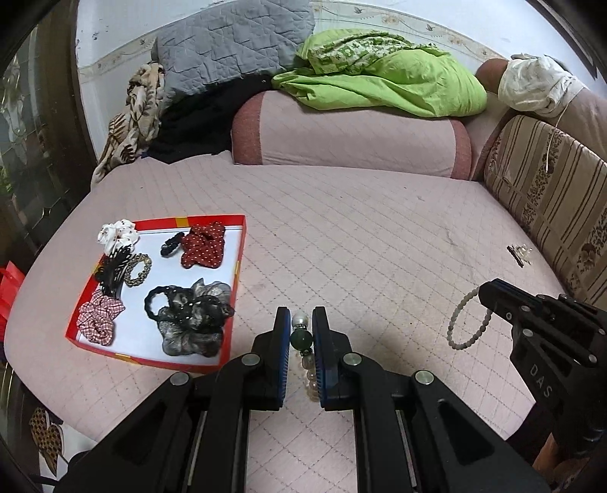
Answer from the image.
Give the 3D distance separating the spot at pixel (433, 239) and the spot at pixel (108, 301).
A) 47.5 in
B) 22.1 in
B
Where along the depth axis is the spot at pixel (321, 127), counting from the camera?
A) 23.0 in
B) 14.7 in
A
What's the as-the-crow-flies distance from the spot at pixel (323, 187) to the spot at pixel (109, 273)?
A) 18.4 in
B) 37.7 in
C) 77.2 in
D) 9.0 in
A
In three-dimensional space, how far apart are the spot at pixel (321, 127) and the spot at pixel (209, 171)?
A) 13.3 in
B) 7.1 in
A
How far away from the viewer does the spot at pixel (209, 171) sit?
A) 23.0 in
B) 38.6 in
A
